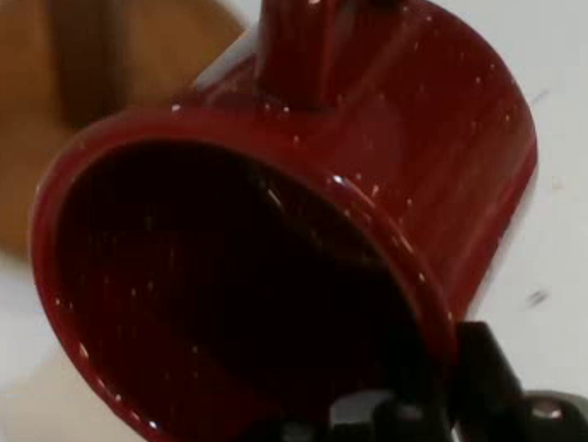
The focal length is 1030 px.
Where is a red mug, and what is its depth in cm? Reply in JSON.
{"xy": [236, 238], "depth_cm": 24.6}
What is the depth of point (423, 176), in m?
0.175
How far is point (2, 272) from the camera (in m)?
0.393
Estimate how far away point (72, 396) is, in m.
0.372
